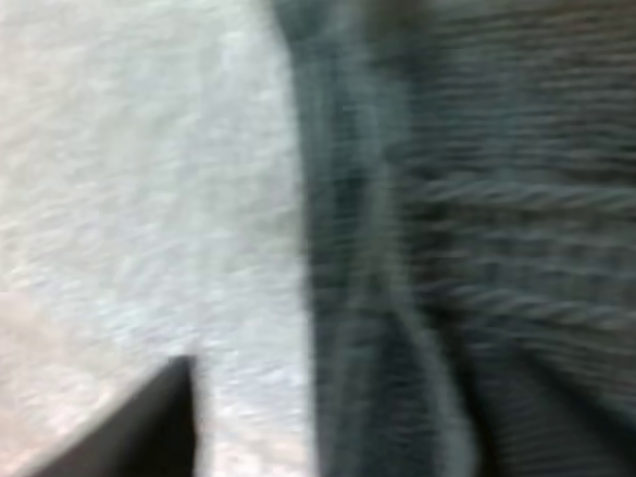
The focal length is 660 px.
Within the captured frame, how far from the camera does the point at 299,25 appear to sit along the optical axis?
0.466 ft

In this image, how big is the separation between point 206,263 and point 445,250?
0.08 m

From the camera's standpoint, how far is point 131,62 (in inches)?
6.75

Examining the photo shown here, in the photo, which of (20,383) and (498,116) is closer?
(498,116)

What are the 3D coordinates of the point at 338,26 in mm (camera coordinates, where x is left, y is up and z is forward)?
(-4, 39, 125)

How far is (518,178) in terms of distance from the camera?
113 millimetres

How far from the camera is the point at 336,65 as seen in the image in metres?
0.13

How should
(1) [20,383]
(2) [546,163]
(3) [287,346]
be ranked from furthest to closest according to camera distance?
(1) [20,383]
(3) [287,346]
(2) [546,163]

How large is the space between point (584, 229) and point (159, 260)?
0.11 meters

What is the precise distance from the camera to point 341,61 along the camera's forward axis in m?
0.13

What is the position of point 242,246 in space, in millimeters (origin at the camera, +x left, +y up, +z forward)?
(19, -2, 169)

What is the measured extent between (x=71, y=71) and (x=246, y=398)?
0.10m

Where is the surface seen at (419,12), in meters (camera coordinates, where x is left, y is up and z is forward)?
(-0.017, 0.039, 0.115)

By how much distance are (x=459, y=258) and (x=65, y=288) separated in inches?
5.22

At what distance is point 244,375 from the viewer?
17.9cm

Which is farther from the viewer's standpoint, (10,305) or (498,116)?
(10,305)

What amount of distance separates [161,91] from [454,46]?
0.274 feet

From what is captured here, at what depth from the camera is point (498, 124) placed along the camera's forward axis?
0.371 feet

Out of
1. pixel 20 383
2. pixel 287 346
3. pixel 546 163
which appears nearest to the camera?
pixel 546 163

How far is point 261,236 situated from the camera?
16.7 cm

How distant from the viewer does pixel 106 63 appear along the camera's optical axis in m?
0.17

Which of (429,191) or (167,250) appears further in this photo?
(167,250)

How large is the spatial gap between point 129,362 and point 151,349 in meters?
0.01
